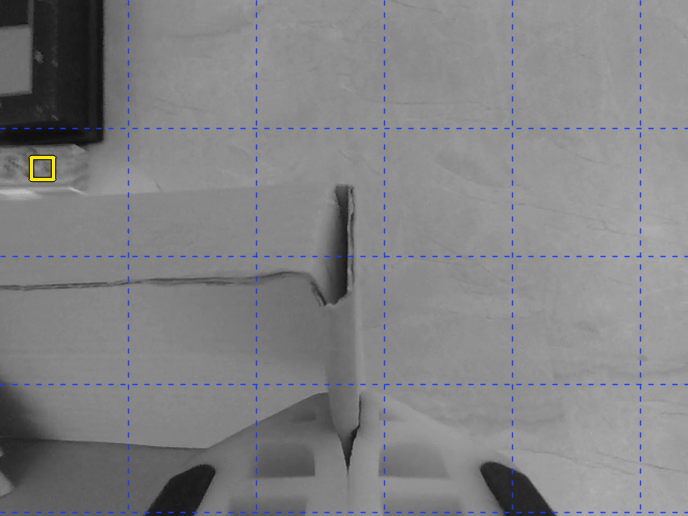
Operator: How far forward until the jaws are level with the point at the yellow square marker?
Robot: 20cm
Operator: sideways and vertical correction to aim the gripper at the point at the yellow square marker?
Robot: left by 19cm, then up by 1cm
